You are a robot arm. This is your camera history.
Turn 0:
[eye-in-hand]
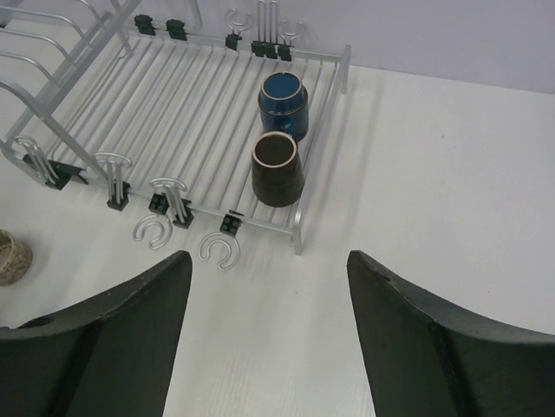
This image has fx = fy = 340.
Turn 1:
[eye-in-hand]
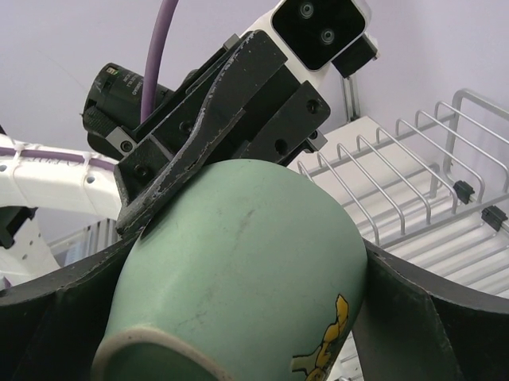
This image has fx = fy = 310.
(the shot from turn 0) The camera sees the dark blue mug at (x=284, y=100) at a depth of 40.7 centimetres.
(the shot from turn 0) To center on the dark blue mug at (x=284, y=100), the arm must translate right.
